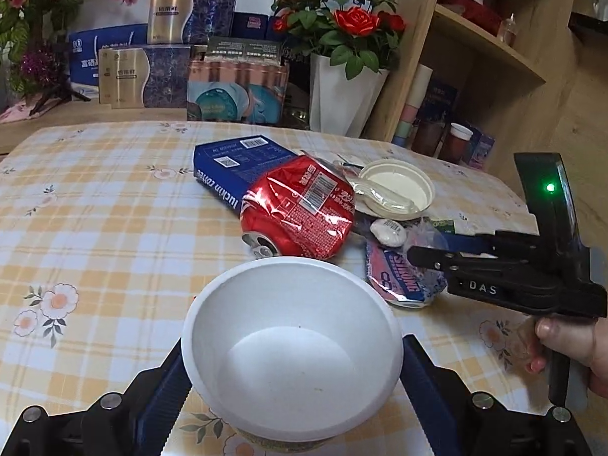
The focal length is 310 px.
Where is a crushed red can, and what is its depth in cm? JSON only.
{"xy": [298, 210], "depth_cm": 27.7}
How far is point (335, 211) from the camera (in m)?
0.28
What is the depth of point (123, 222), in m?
0.29
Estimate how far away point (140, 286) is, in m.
0.24
